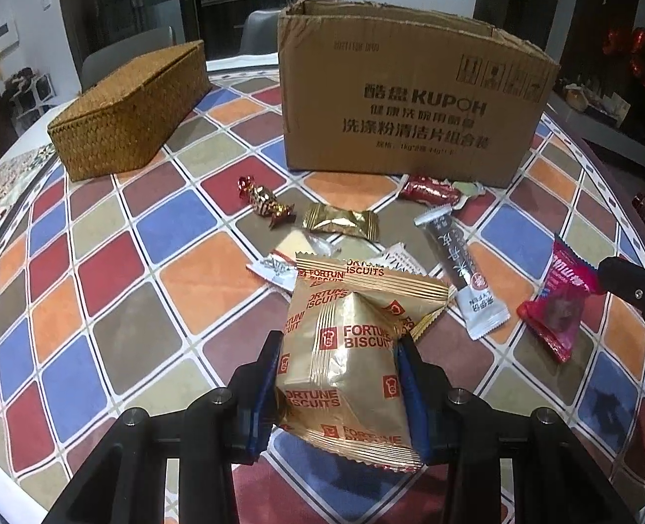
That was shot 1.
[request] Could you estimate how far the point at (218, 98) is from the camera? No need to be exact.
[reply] 16 inches
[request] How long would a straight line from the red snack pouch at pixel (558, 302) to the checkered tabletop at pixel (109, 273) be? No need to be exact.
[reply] 14 inches
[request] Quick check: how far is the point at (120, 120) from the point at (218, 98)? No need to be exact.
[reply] 8 inches
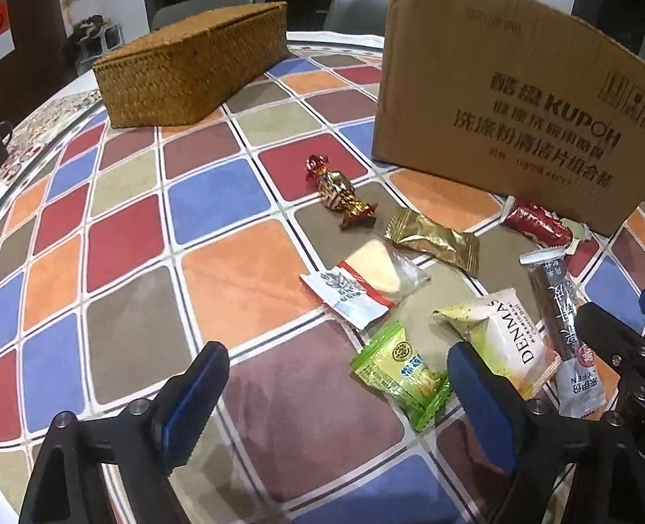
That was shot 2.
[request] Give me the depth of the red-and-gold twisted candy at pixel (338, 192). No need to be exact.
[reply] 7 inches
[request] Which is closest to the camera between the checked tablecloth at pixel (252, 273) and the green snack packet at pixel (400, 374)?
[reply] The green snack packet
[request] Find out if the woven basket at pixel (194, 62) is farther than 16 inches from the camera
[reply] No
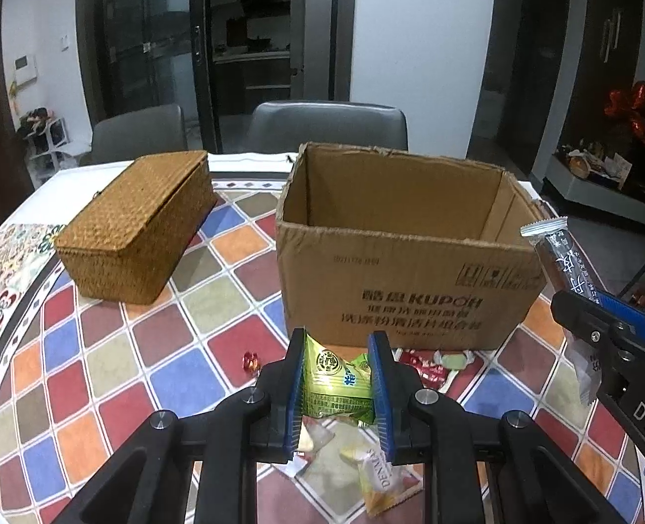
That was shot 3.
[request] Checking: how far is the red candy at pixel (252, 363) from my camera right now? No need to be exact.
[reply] 11 inches
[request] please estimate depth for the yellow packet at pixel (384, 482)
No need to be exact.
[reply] 7 inches
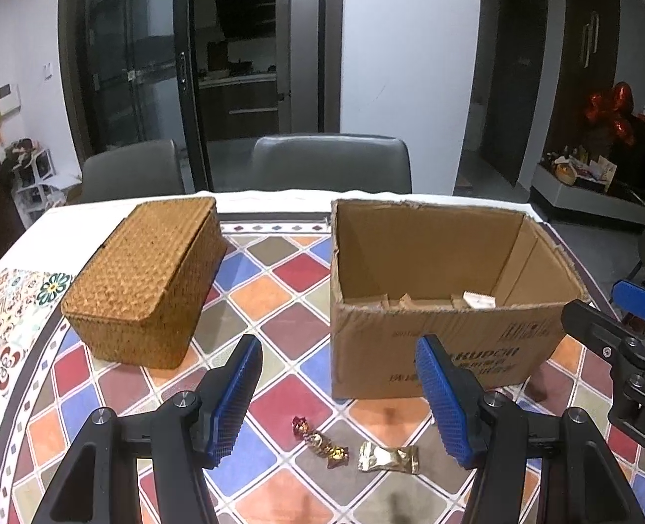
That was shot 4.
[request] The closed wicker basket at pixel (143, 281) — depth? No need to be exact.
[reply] 12 inches
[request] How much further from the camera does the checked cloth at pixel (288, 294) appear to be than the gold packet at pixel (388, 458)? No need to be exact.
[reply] 7 inches
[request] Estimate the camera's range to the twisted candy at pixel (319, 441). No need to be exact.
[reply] 10 inches
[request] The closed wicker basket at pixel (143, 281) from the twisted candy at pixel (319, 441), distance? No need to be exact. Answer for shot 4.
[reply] 10 inches
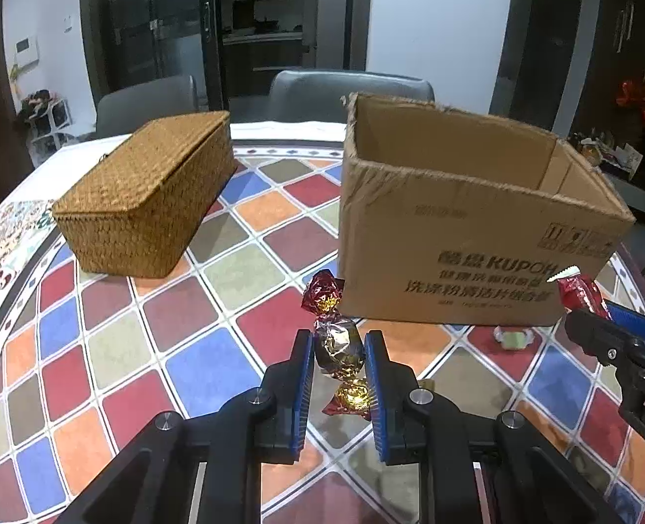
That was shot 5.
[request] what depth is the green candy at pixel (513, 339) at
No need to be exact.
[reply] 9 inches
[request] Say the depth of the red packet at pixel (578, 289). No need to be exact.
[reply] 5 inches
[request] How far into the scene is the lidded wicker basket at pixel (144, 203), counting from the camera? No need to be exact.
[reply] 9 inches
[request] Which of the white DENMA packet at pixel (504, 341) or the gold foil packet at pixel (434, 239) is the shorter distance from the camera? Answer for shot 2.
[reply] The white DENMA packet
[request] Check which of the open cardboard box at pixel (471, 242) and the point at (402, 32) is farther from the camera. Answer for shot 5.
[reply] The point at (402, 32)
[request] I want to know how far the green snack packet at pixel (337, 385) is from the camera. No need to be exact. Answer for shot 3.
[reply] 4 inches
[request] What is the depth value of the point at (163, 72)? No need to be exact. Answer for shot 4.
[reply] 46 inches
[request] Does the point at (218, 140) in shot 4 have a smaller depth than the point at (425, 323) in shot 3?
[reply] No
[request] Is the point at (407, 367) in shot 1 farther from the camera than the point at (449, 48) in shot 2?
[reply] No
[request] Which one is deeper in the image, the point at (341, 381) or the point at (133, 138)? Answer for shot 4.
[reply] The point at (133, 138)
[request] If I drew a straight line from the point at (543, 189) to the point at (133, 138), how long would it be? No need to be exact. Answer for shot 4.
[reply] 113 inches
